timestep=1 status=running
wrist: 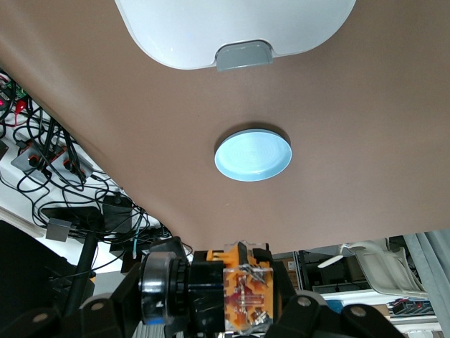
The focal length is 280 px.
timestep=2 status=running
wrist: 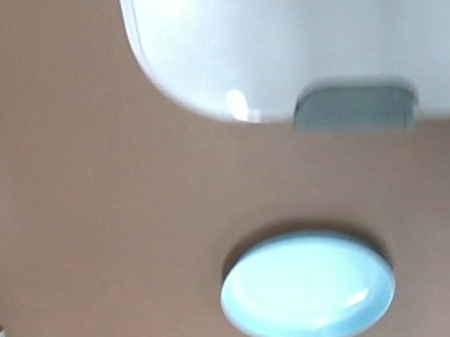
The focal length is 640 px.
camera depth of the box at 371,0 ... 321 millimetres
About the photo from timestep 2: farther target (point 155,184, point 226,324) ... point 226,324
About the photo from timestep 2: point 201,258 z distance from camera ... 691 millimetres
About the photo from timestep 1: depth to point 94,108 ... 563 millimetres
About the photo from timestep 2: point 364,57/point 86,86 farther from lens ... point 86,86
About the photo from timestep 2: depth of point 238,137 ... 579 millimetres
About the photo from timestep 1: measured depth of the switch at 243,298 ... 129 millimetres
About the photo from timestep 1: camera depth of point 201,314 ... 129 millimetres
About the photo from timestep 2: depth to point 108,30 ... 510 millimetres
